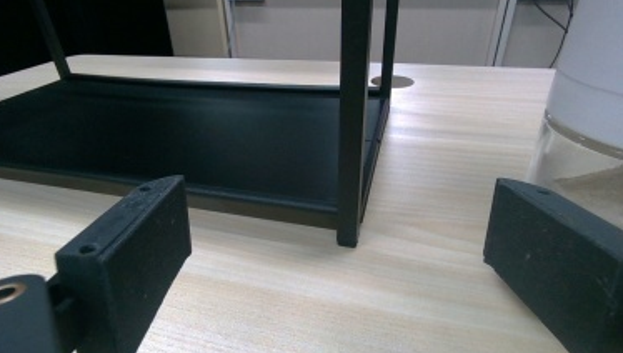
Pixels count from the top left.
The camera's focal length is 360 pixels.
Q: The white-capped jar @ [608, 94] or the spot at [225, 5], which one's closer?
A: the white-capped jar @ [608, 94]
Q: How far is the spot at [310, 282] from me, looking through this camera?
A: ~19.1cm
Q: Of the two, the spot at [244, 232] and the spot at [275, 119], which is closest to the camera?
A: the spot at [244, 232]
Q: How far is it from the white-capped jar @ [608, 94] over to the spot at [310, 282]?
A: ~14.6cm
